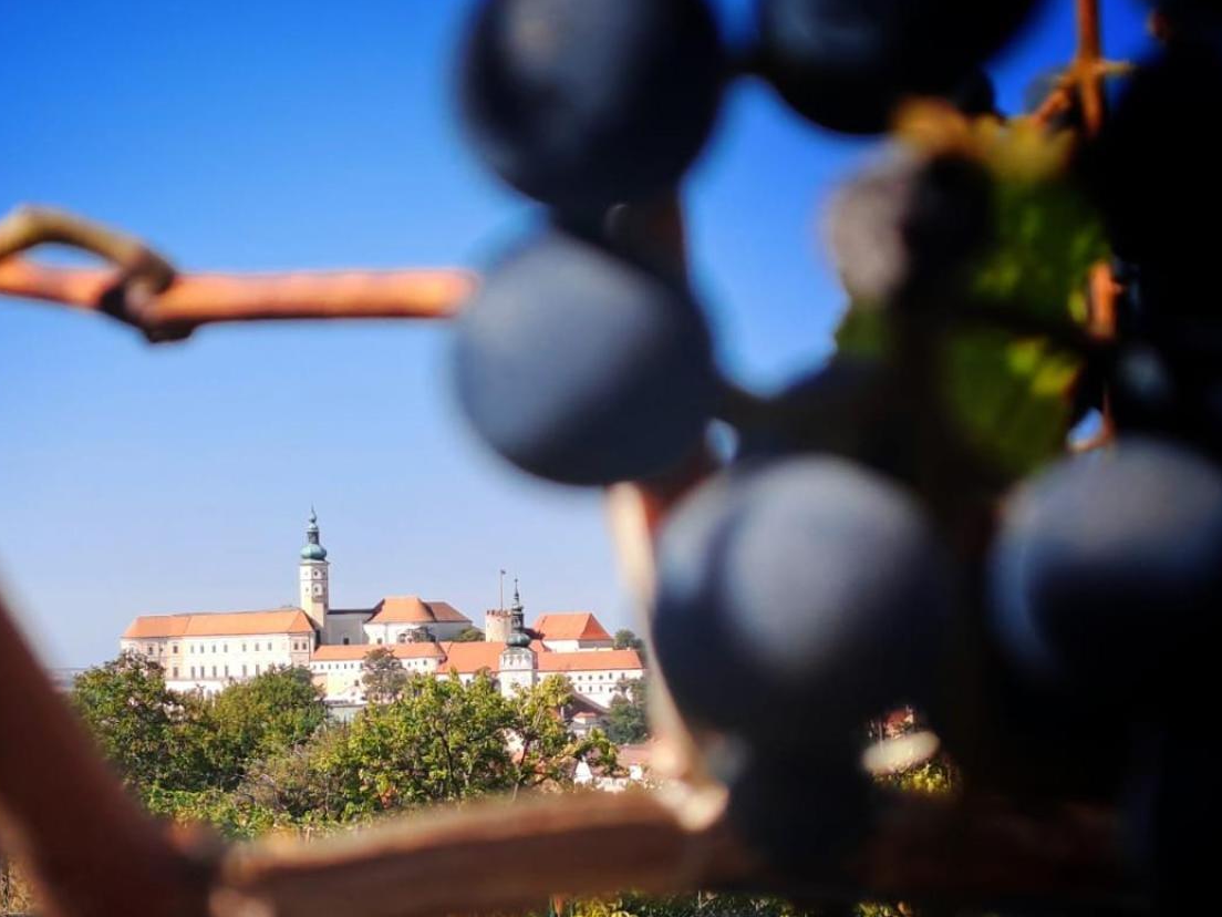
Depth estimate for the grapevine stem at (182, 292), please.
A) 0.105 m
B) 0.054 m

A)

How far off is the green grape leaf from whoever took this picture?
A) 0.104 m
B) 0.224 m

A)

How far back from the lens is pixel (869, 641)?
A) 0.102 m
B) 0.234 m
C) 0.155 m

A)

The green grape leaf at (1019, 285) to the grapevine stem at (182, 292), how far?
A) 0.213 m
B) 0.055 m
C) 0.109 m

B)

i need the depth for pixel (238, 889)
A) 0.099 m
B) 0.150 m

A)

